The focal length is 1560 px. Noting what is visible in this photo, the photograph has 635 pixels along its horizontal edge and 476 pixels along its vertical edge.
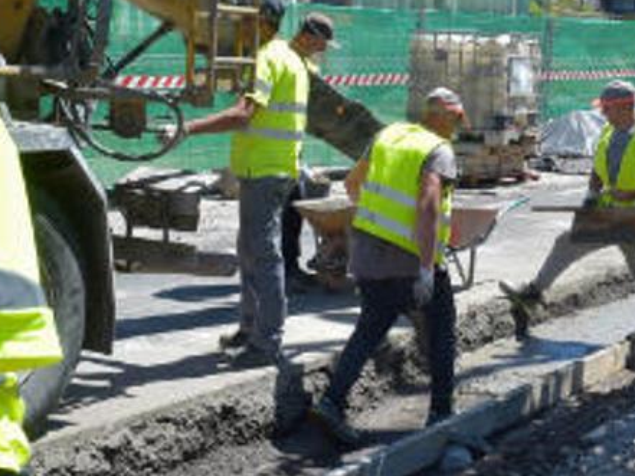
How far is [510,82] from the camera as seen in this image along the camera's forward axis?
1711cm

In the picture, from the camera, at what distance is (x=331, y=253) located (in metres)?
9.66

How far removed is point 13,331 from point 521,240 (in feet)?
35.8

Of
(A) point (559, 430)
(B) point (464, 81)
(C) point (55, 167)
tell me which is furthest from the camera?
(B) point (464, 81)

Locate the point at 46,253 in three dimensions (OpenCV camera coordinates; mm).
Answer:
(-966, 56, 5846)

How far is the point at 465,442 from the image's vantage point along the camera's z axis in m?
6.96

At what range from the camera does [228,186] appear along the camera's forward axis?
12584mm

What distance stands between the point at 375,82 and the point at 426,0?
21.1ft

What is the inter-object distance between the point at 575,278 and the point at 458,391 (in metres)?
3.13

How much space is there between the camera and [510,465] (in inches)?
256

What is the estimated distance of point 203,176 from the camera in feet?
28.4

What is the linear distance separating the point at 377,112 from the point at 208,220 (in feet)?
15.8

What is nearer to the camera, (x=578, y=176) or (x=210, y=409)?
(x=210, y=409)

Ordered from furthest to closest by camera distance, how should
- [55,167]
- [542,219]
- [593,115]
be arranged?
[593,115]
[542,219]
[55,167]

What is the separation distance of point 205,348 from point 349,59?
9.15 meters

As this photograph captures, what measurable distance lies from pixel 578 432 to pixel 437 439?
2.49 feet

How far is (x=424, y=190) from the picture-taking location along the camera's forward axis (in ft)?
21.9

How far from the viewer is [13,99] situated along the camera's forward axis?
24.0ft

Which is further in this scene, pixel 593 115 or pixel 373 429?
pixel 593 115

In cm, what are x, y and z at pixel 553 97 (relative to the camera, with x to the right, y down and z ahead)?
(334, -201, 2196)

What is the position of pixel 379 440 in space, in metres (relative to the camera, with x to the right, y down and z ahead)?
(0.28, 0.92, 7.11)

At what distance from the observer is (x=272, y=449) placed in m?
7.12

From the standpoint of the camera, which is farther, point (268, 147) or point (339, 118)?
point (339, 118)
